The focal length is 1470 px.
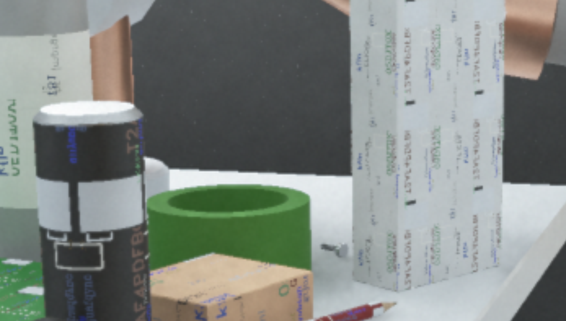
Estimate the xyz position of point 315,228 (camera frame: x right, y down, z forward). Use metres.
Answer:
(0.023, 0.049, 1.050)

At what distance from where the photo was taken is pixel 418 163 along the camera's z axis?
87.3 cm

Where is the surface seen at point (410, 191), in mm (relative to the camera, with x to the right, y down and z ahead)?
(75, 18, 871)

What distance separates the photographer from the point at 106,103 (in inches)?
28.78

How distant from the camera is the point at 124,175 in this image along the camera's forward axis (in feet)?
2.309

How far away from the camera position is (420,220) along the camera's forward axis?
880 millimetres

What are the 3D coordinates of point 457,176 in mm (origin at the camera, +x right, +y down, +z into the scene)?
(106, 10, 897)

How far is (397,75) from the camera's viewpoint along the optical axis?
2.798 feet

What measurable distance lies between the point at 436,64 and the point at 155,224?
7.62 inches

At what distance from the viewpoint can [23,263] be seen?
926 millimetres

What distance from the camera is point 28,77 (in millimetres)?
932

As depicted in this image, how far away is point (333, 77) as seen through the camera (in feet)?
4.350

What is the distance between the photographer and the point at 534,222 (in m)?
1.055
